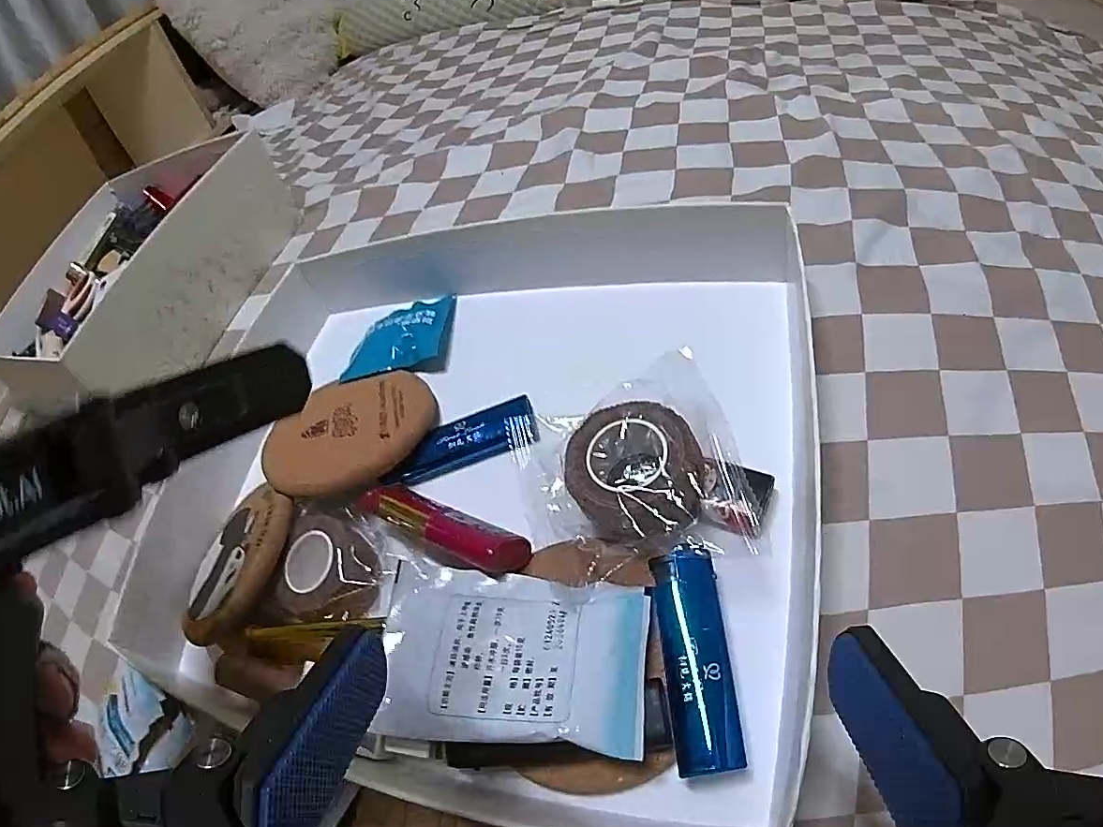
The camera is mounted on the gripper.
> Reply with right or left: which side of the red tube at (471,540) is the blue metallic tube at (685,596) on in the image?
right
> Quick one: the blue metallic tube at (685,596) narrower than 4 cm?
Yes
